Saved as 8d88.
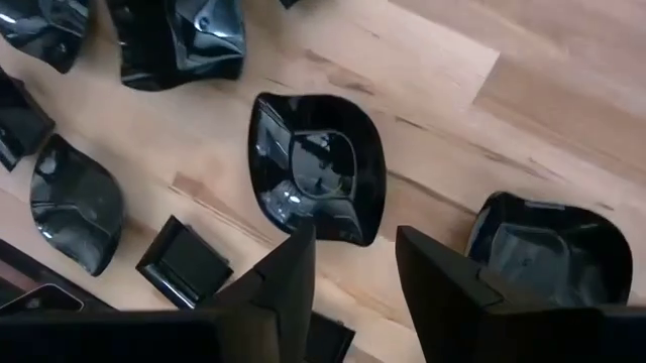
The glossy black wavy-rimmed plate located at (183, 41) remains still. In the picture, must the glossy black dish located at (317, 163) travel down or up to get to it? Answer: Up.
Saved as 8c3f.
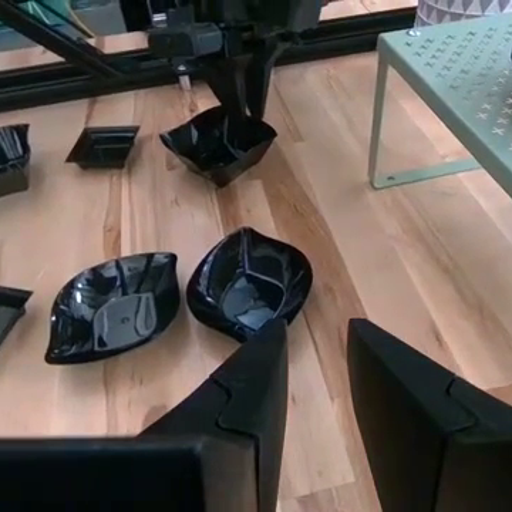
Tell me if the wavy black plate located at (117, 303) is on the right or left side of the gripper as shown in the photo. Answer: Left.
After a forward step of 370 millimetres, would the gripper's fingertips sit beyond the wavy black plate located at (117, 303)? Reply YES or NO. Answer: YES.
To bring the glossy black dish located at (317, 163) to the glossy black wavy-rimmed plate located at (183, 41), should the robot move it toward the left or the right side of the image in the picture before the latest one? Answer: Left.
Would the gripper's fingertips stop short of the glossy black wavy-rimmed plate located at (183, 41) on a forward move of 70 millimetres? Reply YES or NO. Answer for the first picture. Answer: YES.
